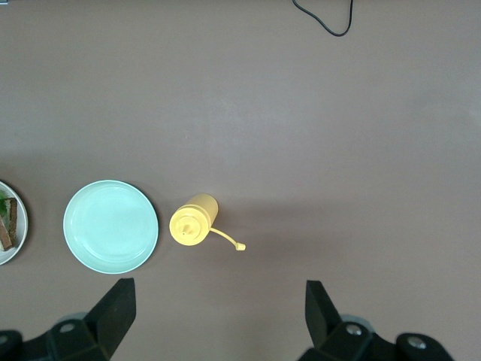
Robot, is the yellow squeeze bottle at [191, 222] under 27 inches from your finger tips? Answer in JSON.
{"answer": true}

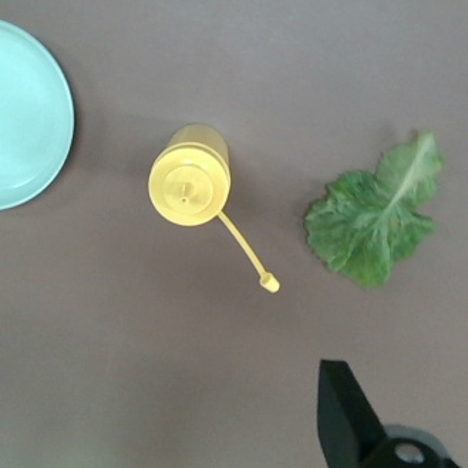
Robot, is the green lettuce leaf at [363, 226] under 24 inches from your finger tips? Answer in JSON.
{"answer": true}

